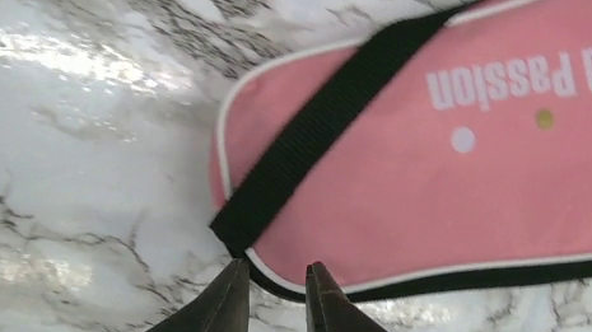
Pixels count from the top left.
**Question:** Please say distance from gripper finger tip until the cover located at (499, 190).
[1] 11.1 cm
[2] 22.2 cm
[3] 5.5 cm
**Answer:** 1

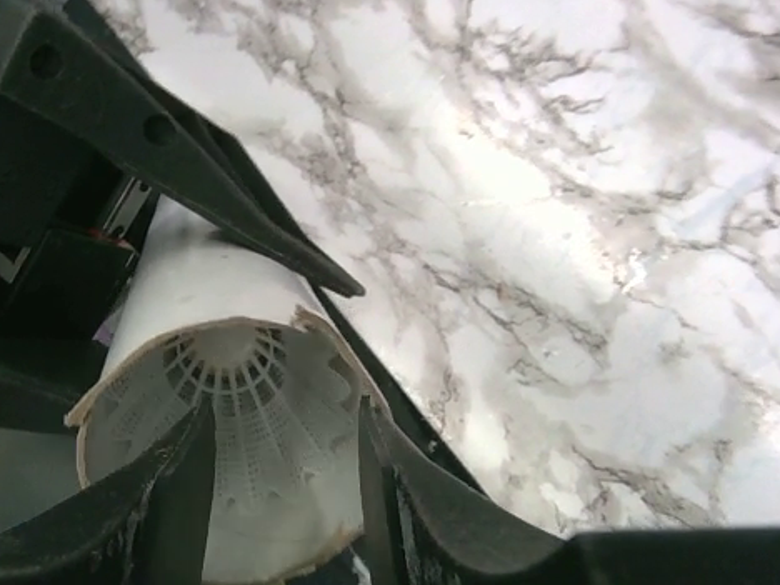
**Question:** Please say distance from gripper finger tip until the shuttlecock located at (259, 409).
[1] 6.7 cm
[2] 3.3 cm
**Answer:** 2

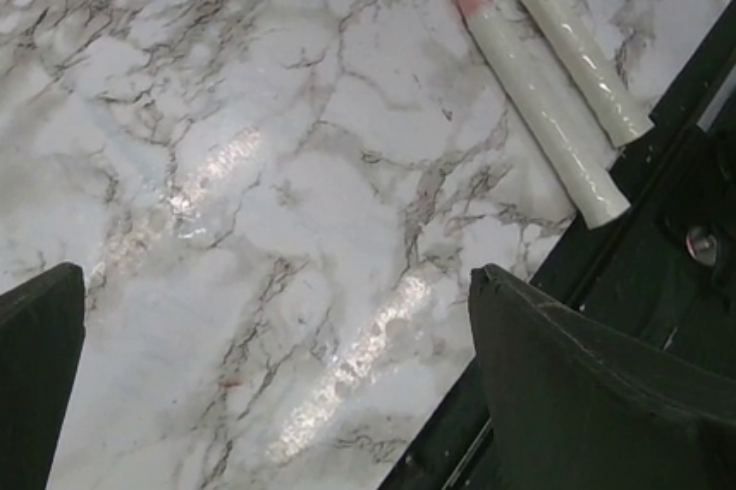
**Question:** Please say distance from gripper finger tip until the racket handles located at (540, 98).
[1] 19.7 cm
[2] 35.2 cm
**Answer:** 2

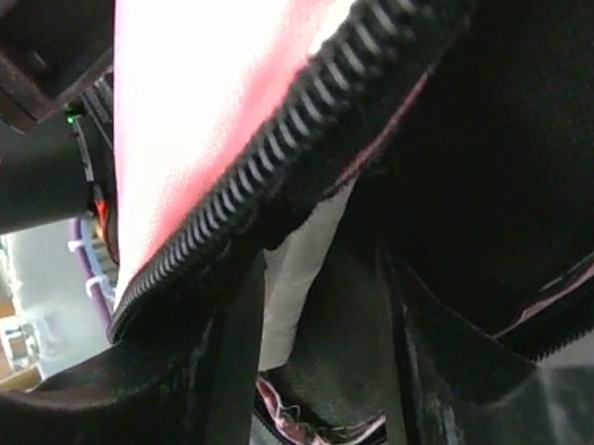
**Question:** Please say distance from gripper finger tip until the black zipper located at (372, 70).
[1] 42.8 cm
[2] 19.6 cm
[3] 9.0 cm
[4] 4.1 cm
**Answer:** 3

